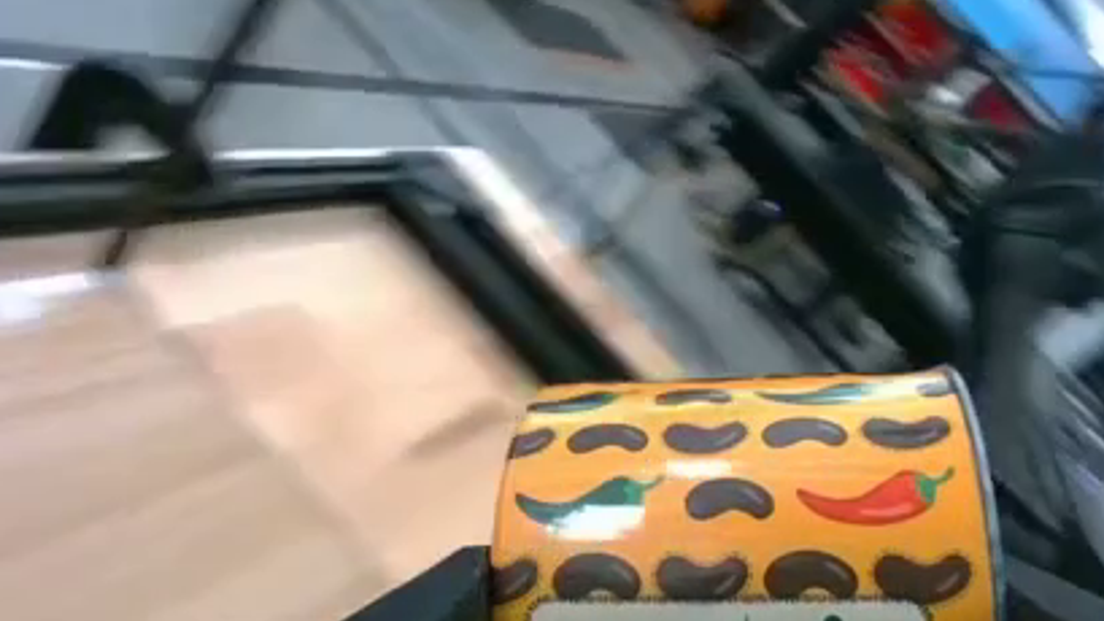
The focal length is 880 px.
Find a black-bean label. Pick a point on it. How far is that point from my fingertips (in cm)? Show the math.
Where the fingertips would meet: at (733, 587), depth ≈ 11.0 cm
Black-bean label: at (757, 603), depth ≈ 9.1 cm
Ahead = object depth - fingertip depth = 9.1 - 11.0 = -1.9 cm
Right of the fingertips ≈ 0.1 cm
Down from the fingertips ≈ -0.2 cm
Distance = sqrt(ahead^2 + right^2 + down^2) = sqrt((-1.9)^2 + 0.1^2 + (-0.2)^2) = 1.9 cm
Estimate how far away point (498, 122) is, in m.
3.02
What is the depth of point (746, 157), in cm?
86.3
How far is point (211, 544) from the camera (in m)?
0.24
